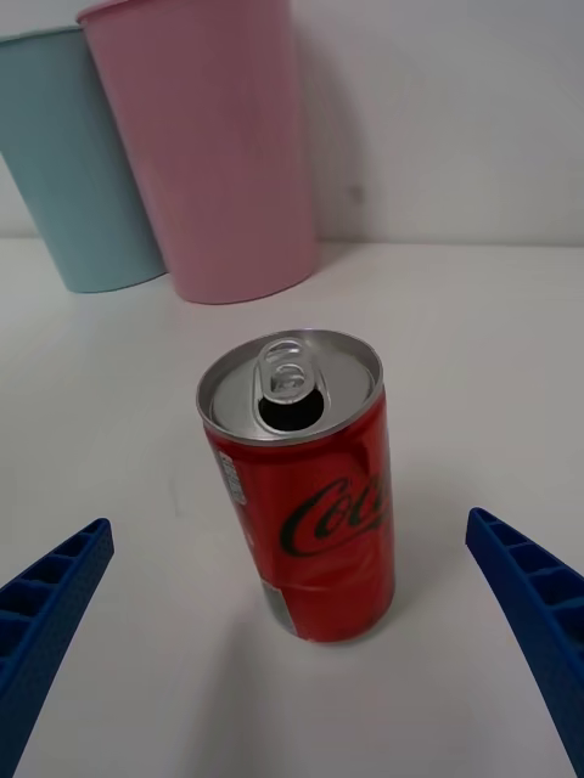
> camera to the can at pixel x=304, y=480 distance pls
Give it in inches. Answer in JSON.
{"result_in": 4.7}
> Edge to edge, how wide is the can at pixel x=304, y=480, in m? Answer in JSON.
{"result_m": 0.047}
